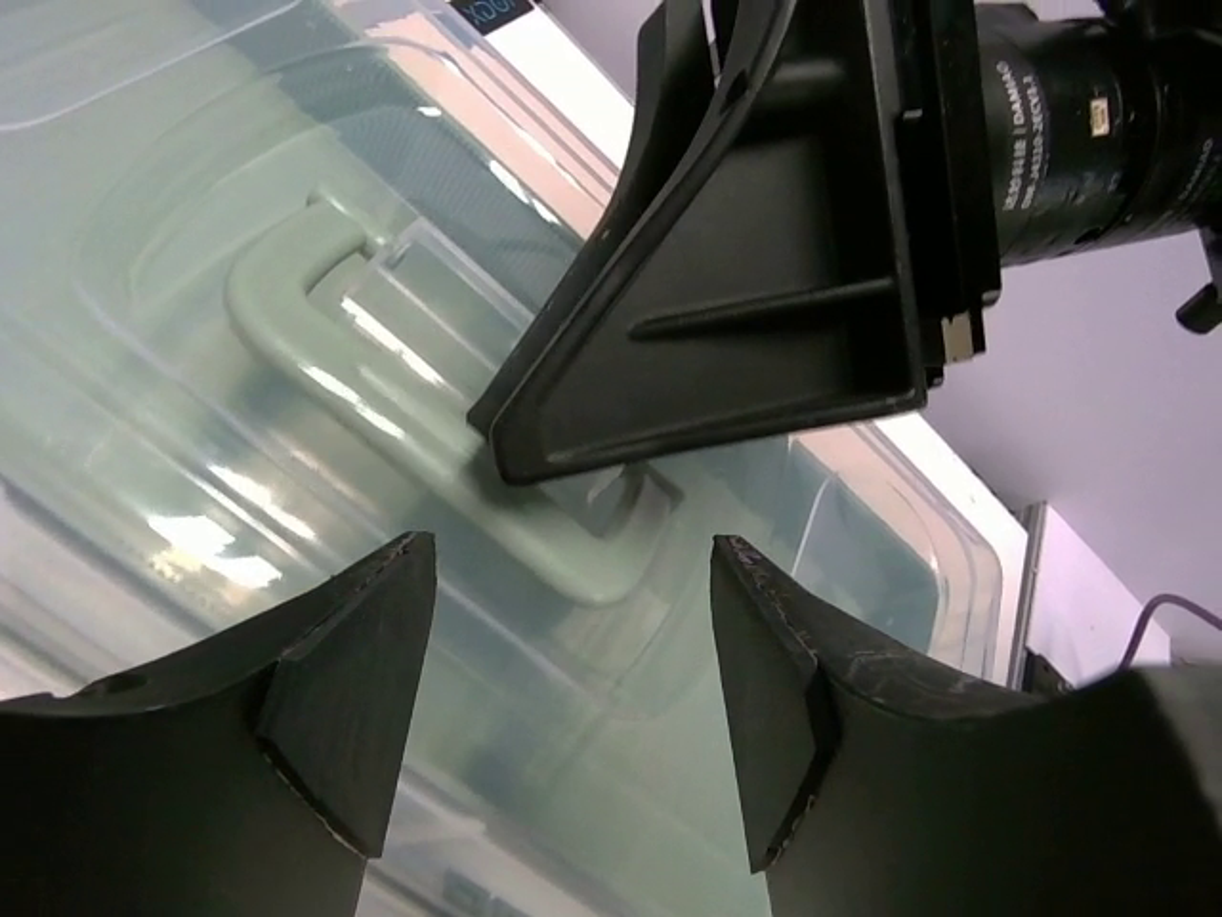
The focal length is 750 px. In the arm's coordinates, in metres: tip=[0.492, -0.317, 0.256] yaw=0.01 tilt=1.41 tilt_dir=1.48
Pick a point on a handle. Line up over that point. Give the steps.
Handle: at (392, 405)
Where the gripper would land: (510, 586)
Offset right in the image ~ -0.034 m
Offset up in the image ~ 0.033 m
Image right, in the arm's axes = (cos(yaw), sin(yaw)) = (cos(0.01), sin(0.01)) = (1.000, 0.010)
Image up, in the arm's axes = (-sin(yaw), cos(yaw)) = (-0.010, 1.000)
Move = offset right * image right + offset up * image up = -0.034 * (1.000, 0.010) + 0.033 * (-0.010, 1.000) = (-0.034, 0.033) m
Target = tip + move = (0.492, -0.317) + (-0.034, 0.033) = (0.458, -0.284) m
Distance to move = sqrt((-0.034)**2 + 0.033**2) = 0.047 m
Already lined up (within 0.02 m)? 0.047 >= 0.02, so no
